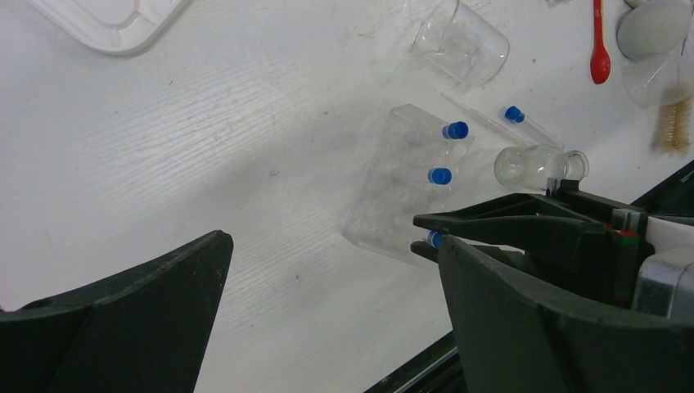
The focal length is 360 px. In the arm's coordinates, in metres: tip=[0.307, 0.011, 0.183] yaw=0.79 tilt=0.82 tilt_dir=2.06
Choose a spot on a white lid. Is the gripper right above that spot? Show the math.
White lid: at (114, 24)
Where the gripper would land: (281, 197)
Error right in the picture ~ -0.123 m
Error up in the picture ~ 0.133 m
Picture right, in the arm's axes = (cos(yaw), sin(yaw)) = (cos(0.79), sin(0.79)) = (0.704, 0.710)
Picture up, in the arm's axes = (-sin(yaw), cos(yaw)) = (-0.710, 0.704)
Move = error right * picture right + error up * picture up = -0.123 * (0.704, 0.710) + 0.133 * (-0.710, 0.704) = (-0.181, 0.006) m
Goal = tip + move = (0.307, 0.011) + (-0.181, 0.006) = (0.126, 0.017) m
Length of the move = sqrt((-0.181)**2 + 0.006**2) = 0.181 m
Lined up (within 0.02 m)? 0.181 >= 0.02, so no
